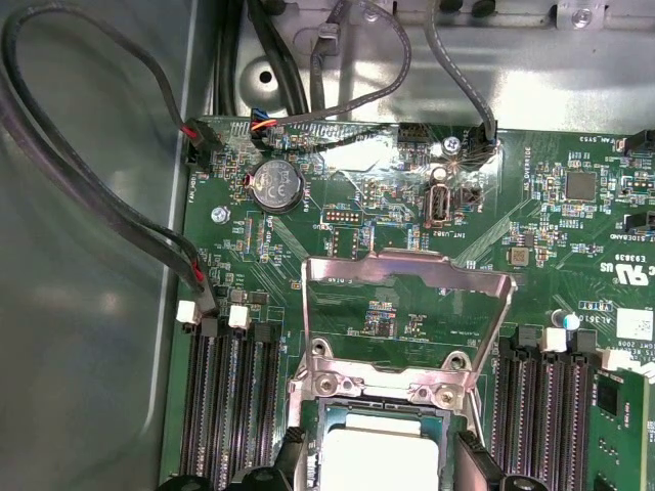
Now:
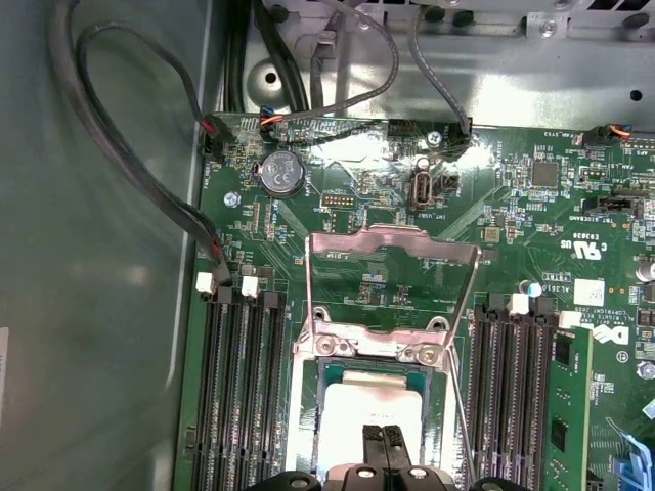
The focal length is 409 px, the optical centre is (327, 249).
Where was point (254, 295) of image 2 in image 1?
[243, 326]
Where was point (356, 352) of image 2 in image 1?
[362, 392]
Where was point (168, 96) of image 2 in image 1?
[143, 98]
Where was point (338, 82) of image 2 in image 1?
[341, 81]
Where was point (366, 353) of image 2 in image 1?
[374, 394]
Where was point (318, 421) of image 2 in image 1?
[318, 472]
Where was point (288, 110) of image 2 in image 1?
[284, 114]
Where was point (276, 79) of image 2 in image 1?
[272, 78]
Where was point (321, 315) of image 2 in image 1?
[322, 348]
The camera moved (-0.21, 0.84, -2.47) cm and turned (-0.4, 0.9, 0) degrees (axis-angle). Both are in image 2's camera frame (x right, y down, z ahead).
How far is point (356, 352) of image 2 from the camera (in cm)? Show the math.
In image 1: (362, 392)
Lens distortion: small
With the camera's turn undone = (362, 392) rotated by (0.4, -0.9, 0) degrees = (355, 389)
Shift in y = 389 - 352 = 37 px
Pixels from centre = 389 - 249 = 140 px
Depth = (focal length * move down - pixels from centre * move ahead) / shift = (409 * 0.84 - 140 * (-2.47)) / 37 = (343.56 - (-345.8)) / 37 = 689.36 / 37 = 18.6 cm
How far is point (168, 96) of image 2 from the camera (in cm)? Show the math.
In image 1: (143, 98)
Lens distortion: small
With the camera's turn undone = (143, 98) rotated by (0.4, -0.9, 0) degrees = (135, 94)
Shift in x = 135 - 168 = -33 px
Pixels from centre = 135 - 327 = -192 px
Depth = (focal length * move right - pixels from centre * move ahead) / shift = (409 * (-0.21) - (-192) * (-2.47)) / (-33) = (-85.89 - 474.24) / (-33) = -560.13 / (-33) = 17.0 cm
